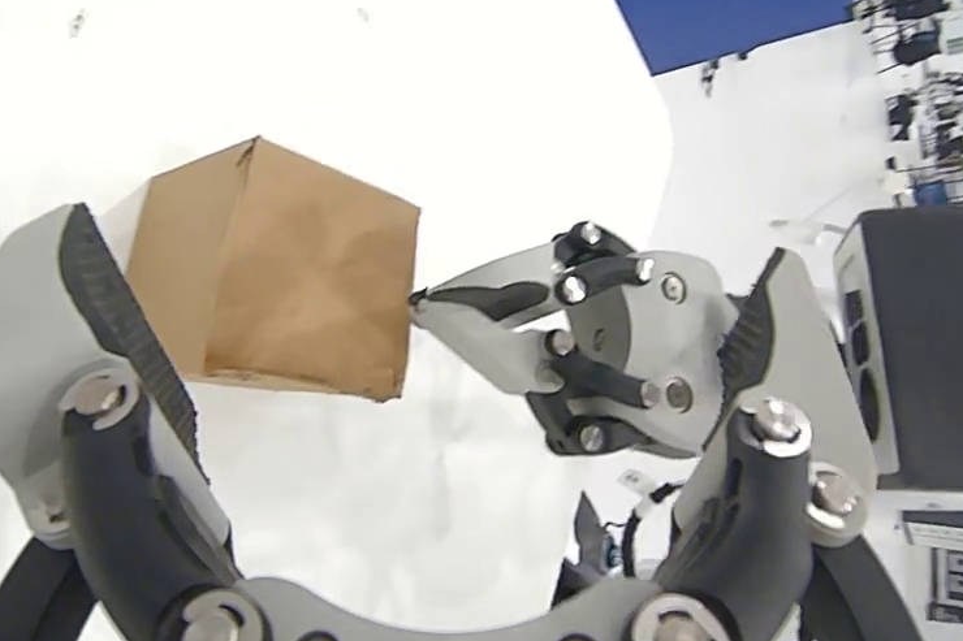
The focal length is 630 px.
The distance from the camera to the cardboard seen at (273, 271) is 21 centimeters.
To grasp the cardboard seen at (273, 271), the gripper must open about 11 centimeters.
